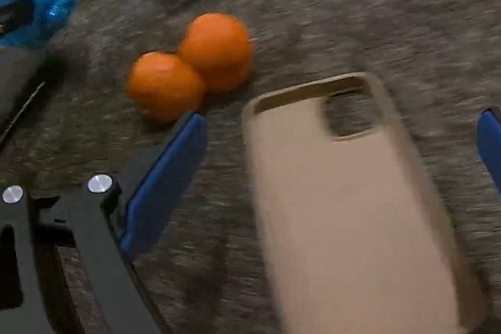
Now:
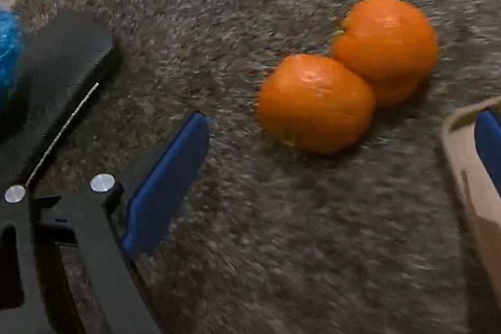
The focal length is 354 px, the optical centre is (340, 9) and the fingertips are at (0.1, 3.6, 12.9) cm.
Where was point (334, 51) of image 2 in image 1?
[177, 51]
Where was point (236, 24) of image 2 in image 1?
[137, 38]
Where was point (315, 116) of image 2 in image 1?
[156, 93]
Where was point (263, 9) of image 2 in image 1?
[157, 27]
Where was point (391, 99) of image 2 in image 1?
[219, 87]
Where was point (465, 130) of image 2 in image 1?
[271, 111]
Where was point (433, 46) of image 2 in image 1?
[254, 49]
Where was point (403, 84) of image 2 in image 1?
[226, 76]
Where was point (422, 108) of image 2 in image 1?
[246, 95]
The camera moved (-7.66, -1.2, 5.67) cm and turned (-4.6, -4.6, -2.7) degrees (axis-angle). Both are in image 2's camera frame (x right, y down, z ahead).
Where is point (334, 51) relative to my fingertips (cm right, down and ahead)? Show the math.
Same point in image 1: (177, 51)
Lens distortion: too large to triangulate
Estimated depth ≈ 13.8 cm
Right of the camera = (x − centre x) × depth ÷ focal length = (334 − 340) × 13.8 ÷ 354 = -0.2 cm
Down from the camera = (y − centre y) × depth ÷ focal length = (51 − 9) × 13.8 ÷ 354 = 1.6 cm
Offset = (right, down, depth) − fingertips = (-0.2, 1.6, 13.8) − (0.1, 3.6, 12.9) = (-0.3, -2.0, 0.9) cm
Between the fingers? maybe
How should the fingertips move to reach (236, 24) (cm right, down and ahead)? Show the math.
Same point in image 1: (137, 38)
Lens distortion: too large to triangulate
Estimated depth ≈ 19.2 cm
Right of the camera ≈ -5.8 cm
Down from the camera ≈ 0.8 cm
Offset = (right, down, depth) − fingertips = (-5.8, 0.8, 19.2) − (0.1, 3.6, 12.9) = (-5.9, -2.8, 6.3) cm
Between the fingers? no
